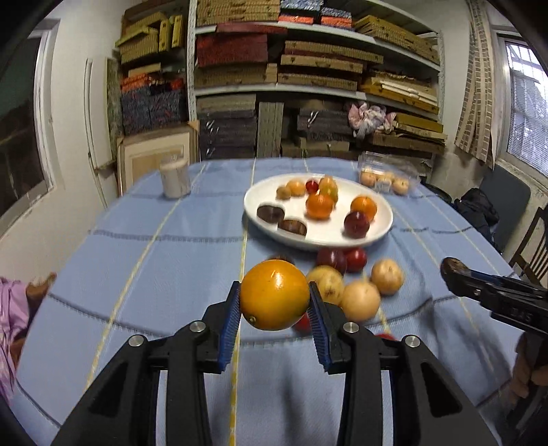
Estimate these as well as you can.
Judging by the image, how wide do you think the orange fruit at (274, 294) is?
3.5 centimeters.
Is the orange tomato at (320, 205) small enough across to fit a 2.9 centimeters opening?
No.
what depth is the orange tomato at (320, 205) at
33.2 centimeters.
Tell me how far it is between the white can at (174, 167) and the orange tomato at (320, 205).
30.8 centimeters.
Give an estimate of the distance between the boxed fruit at (387, 174) and the orange fruit at (274, 294).
52.4 centimeters.
Distance from camera: which is greater, the orange fruit at (274, 294) or the white can?
The white can.
